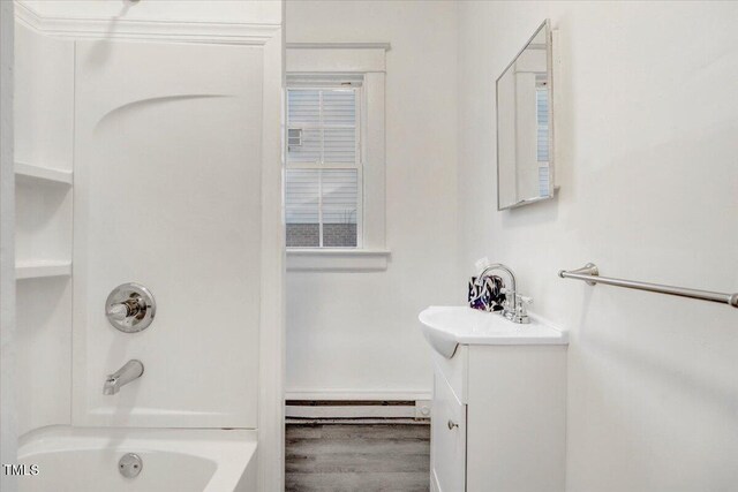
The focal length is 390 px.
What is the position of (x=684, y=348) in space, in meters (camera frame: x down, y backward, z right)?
(0.20, -0.75, 0.61)

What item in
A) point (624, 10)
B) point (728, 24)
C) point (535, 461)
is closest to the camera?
point (728, 24)

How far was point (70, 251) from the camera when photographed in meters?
1.32

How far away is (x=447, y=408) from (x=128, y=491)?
3.55ft

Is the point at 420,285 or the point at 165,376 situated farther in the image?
the point at 420,285

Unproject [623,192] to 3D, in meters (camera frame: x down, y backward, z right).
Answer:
(-0.13, -0.94, 0.62)

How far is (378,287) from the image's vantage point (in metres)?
2.56

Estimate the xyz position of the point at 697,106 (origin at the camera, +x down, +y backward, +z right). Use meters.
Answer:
(-0.26, -0.72, 0.61)

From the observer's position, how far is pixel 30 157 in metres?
1.25

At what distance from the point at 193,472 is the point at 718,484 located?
1.34 meters

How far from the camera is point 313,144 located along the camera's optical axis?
8.53 feet

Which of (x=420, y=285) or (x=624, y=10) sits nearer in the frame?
(x=624, y=10)

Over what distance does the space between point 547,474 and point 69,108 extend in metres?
1.93

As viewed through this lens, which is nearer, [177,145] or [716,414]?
[716,414]

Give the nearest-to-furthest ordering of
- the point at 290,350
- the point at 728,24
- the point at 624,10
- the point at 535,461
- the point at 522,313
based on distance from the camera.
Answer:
the point at 728,24 → the point at 624,10 → the point at 535,461 → the point at 522,313 → the point at 290,350

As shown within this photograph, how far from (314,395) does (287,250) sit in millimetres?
957

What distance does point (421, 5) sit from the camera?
8.35 feet

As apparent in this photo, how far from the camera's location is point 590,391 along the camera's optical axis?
106 cm

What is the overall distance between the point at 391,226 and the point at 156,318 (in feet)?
5.14

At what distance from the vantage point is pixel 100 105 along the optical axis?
1.31m

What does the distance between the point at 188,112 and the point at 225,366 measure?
0.88 metres

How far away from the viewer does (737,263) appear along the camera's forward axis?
0.65 m

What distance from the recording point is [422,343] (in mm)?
2553
